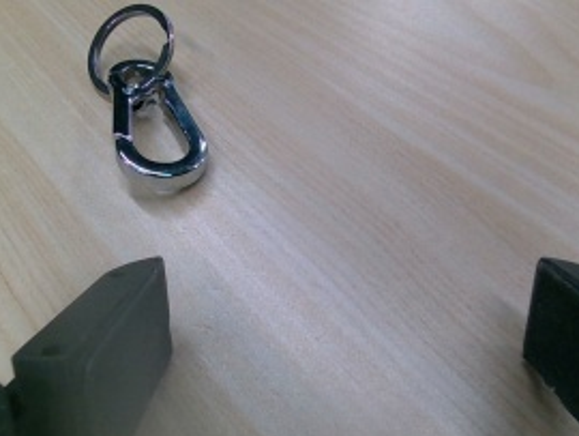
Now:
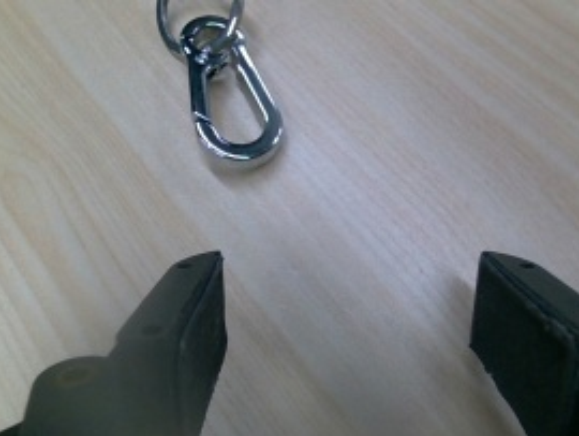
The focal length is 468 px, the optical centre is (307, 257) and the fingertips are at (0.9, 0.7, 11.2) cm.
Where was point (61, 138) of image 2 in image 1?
out of view
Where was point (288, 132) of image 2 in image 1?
[214, 160]
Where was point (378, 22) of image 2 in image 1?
[303, 73]
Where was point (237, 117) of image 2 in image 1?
[162, 146]
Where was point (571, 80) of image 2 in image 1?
[481, 119]
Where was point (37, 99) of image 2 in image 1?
out of view
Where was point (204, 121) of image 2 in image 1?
[125, 140]
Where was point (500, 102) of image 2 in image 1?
[420, 135]
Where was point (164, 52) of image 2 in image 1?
[92, 93]
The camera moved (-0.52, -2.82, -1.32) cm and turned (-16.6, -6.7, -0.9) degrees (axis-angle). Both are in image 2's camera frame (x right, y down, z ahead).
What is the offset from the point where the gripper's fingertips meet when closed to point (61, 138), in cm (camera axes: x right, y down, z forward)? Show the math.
Same point in image 1: out of view, so can't triangulate
Depth by eye ≈ 14.1 cm
Right of the camera = (x − centre x) × depth ÷ focal length = (61 − 307) × 14.1 ÷ 468 = -7.4 cm
Down from the camera = (y − centre y) × depth ÷ focal length = (138 − 257) × 14.1 ÷ 468 = -3.6 cm
From the fingertips = (right, down, depth) − fingertips = (-7.4, -3.6, 14.1) − (0.9, 0.7, 11.2) = (-8.3, -4.3, 2.9) cm
Between the fingers? no
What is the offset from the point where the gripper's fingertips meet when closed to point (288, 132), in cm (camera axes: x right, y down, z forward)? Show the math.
Same point in image 1: (214, 160)
Lens distortion: small
Without the rotation = (214, 160) rotated by (16.6, 6.7, 0.9) degrees = (266, 7)
Disparity in y = 7 − 132 = -125 px
Pixels from centre = 7 − 257 = -250 px
Depth = (focal length × move down − pixels from centre × move ahead) ÷ disparity = (468 × (-2.82) − (-250) × (-1.32)) ÷ (-125) = (-1319.76 − 330) ÷ (-125) = -1649.76 ÷ (-125) = 13.2 cm
Right of the camera = (x − centre x) × depth ÷ focal length = (288 − 307) × 13.2 ÷ 468 = -0.5 cm
Down from the camera = (y − centre y) × depth ÷ focal length = (132 − 257) × 13.2 ÷ 468 = -3.5 cm
From the fingertips = (right, down, depth) − fingertips = (-0.5, -3.5, 13.2) − (0.9, 0.7, 11.2) = (-1.4, -4.2, 2.0) cm
Between the fingers? no
